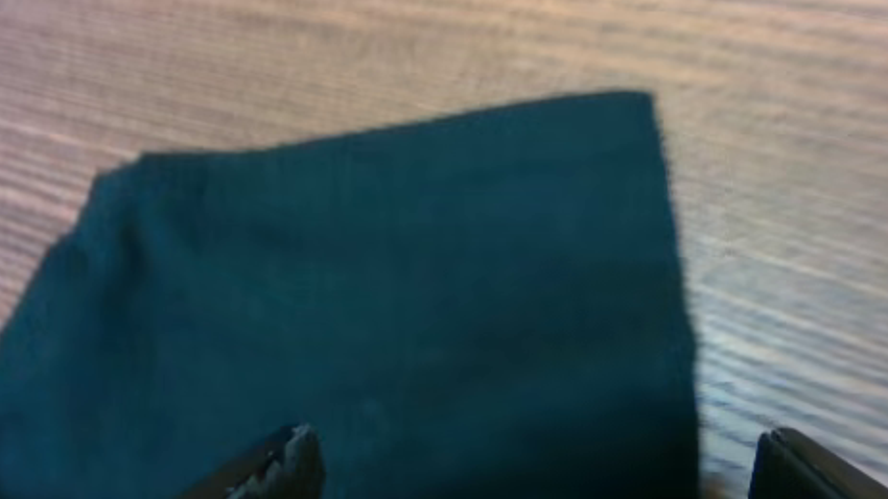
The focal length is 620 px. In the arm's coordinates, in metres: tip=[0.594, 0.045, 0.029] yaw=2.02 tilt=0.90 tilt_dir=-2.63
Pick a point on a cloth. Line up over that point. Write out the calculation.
Cloth: pixel (394, 285)
Spot straight below the gripper: (547, 481)
Offset right in the image ≈ -0.037 m
Offset up in the image ≈ 0.043 m
Image right, in the arm's axes = (cos(yaw), sin(yaw)) = (cos(2.02), sin(2.02)) = (-0.434, 0.901)
Image up, in the arm's axes = (-sin(yaw), cos(yaw)) = (-0.901, -0.434)
Move = offset right * image right + offset up * image up = -0.037 * (-0.434, 0.901) + 0.043 * (-0.901, -0.434) = (-0.023, -0.052) m
Goal = tip + move = (0.594, 0.045) + (-0.023, -0.052) = (0.571, -0.007) m
Length of the move = sqrt((-0.023)^2 + (-0.052)^2) = 0.057 m
Already lined up (within 0.02 m)? 0.057 >= 0.02, so no
